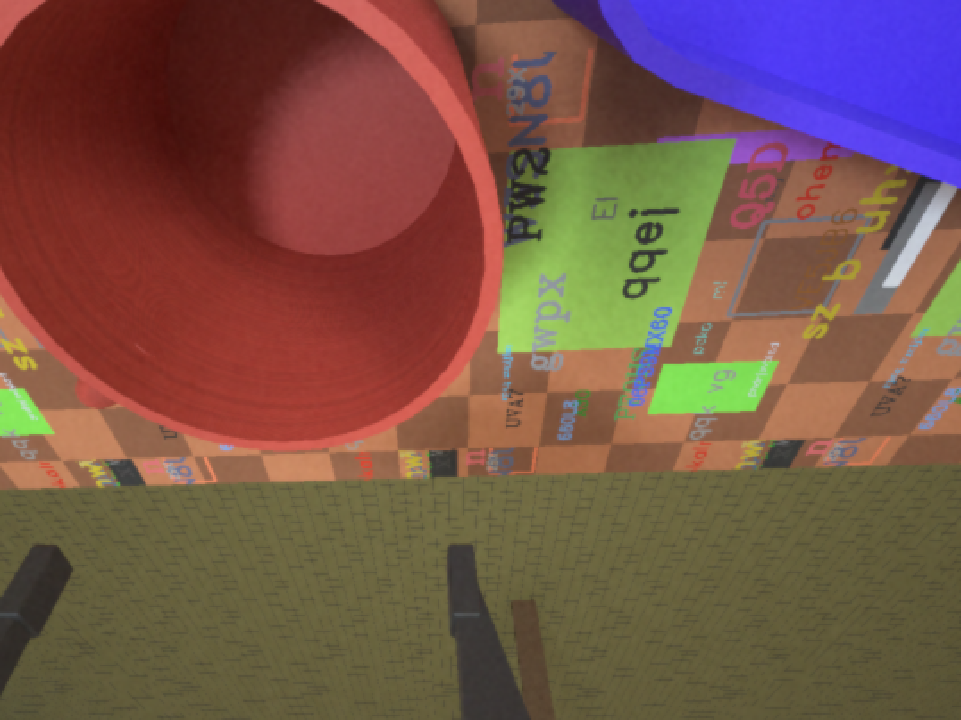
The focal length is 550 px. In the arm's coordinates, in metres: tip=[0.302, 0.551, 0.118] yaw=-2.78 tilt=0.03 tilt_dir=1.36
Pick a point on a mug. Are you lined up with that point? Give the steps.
Mug: pixel (233, 197)
Spot straight below the gripper: (320, 303)
Error right in the image ≈ -0.023 m
Error up in the image ≈ 0.042 m
Image right, in the arm's axes = (cos(yaw), sin(yaw)) = (cos(-2.78), sin(-2.78)) = (-0.935, -0.354)
Image up, in the arm's axes = (-sin(yaw), cos(yaw)) = (0.354, -0.935)
Move = error right * image right + error up * image up = -0.023 * (-0.935, -0.354) + 0.042 * (0.354, -0.935) = (0.036, -0.031) m
Goal = tip + move = (0.302, 0.551) + (0.036, -0.031) = (0.338, 0.520) m
Length of the move = sqrt(0.036^2 + (-0.031)^2) = 0.048 m
Lined up (within 0.02 m)? 0.048 >= 0.02, so no
